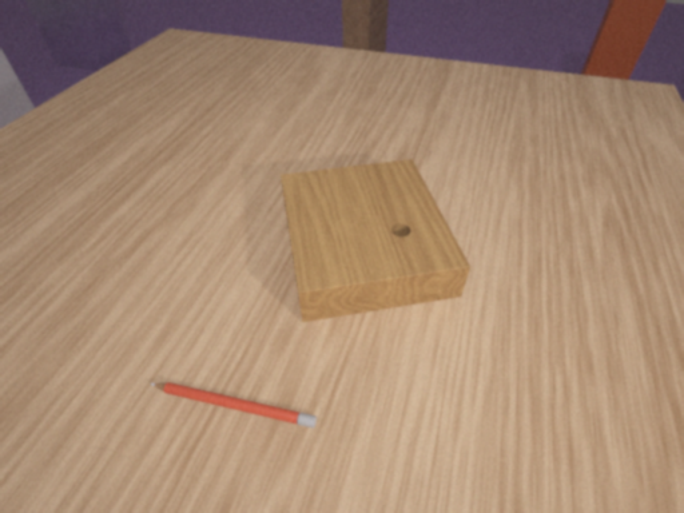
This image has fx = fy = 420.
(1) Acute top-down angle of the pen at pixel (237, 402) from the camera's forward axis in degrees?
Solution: About 76°
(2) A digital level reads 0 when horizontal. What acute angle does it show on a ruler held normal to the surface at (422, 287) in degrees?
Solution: About 0°
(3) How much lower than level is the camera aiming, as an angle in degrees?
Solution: About 46°
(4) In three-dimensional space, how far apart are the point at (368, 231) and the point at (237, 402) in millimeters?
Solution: About 180 mm
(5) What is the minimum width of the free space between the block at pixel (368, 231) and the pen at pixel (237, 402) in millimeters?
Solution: About 79 mm
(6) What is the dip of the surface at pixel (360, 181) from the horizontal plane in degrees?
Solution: About 0°
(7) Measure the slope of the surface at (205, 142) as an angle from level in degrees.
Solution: About 0°
